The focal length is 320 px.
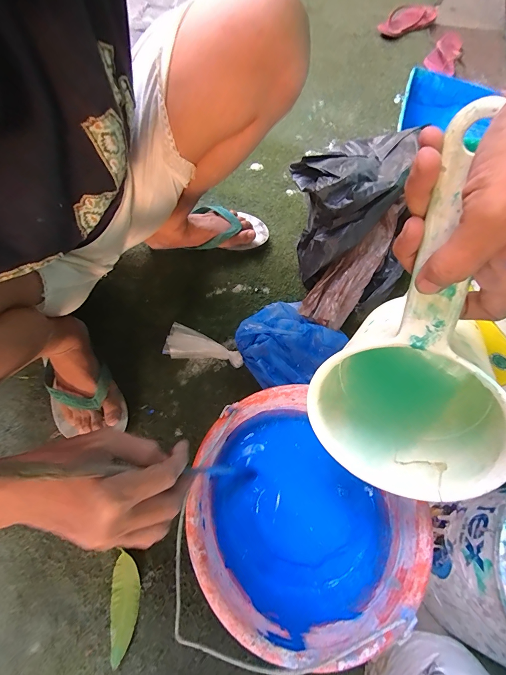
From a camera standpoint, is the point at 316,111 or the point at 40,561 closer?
the point at 40,561

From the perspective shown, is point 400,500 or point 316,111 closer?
point 400,500

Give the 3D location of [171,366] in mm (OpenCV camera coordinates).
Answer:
(-140, 49, 546)

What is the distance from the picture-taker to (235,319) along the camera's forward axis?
1.903ft

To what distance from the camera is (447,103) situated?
757 millimetres

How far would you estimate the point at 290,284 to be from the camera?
2.024 feet

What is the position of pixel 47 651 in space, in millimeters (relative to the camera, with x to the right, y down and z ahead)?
(-242, 370, 375)

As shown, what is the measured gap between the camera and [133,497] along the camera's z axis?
8.42 inches

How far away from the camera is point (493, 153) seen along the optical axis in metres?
0.122

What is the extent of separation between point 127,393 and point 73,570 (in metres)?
0.239

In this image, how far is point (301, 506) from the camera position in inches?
15.34

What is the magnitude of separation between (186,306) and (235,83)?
0.357m

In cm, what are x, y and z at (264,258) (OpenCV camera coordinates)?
(2.3, -15.9, 64.4)

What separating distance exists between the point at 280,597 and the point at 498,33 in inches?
65.14

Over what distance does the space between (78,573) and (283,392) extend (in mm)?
363

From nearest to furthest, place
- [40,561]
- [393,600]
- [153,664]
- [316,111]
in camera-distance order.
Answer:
[393,600] → [153,664] → [40,561] → [316,111]

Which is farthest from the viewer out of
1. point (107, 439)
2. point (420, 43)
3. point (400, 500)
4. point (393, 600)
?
point (420, 43)

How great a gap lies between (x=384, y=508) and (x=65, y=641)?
1.354 ft

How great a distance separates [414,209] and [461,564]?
1.207 feet

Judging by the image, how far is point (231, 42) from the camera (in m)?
0.309

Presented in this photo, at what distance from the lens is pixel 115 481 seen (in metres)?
0.212

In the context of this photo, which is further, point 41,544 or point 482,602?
point 41,544

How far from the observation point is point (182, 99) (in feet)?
1.134
